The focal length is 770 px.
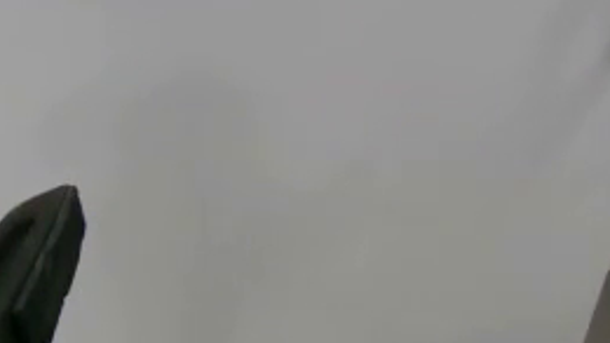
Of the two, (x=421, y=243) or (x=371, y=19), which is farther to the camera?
(x=421, y=243)

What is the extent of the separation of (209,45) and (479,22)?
0.115 meters

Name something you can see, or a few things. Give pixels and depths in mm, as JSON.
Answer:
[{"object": "closed white door", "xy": [278, 175], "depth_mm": 338}]

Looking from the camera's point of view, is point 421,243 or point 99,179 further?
point 421,243

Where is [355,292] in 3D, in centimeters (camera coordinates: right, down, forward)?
(2.7, 6.2, 39.0)

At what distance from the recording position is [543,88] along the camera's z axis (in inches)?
14.28

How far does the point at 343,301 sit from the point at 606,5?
0.608 feet

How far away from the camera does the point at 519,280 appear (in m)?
0.431

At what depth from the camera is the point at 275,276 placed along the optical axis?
0.367m

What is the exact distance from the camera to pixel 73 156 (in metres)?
0.303

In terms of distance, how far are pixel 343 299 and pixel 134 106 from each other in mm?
152

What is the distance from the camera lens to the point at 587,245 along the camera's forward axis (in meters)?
0.435

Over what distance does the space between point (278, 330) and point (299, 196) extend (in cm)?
8.0

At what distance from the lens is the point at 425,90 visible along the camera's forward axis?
0.341 meters

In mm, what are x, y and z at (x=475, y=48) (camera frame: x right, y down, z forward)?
(74, -52, 338)

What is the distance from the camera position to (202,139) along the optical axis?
1.041 ft

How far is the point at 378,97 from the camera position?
33.5cm
